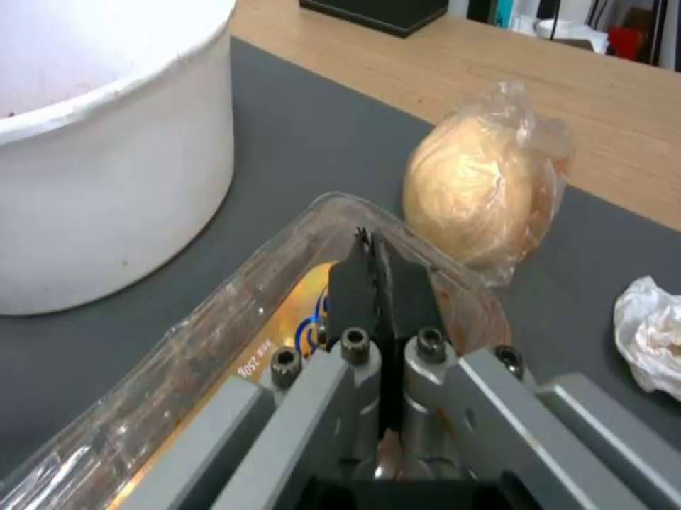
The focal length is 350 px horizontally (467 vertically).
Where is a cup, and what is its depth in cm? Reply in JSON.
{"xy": [142, 191], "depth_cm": 18.2}
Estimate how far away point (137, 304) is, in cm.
20.2
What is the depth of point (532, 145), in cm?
19.3
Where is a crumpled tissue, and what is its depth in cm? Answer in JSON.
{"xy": [648, 333], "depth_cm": 15.9}
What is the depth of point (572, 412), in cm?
7.4
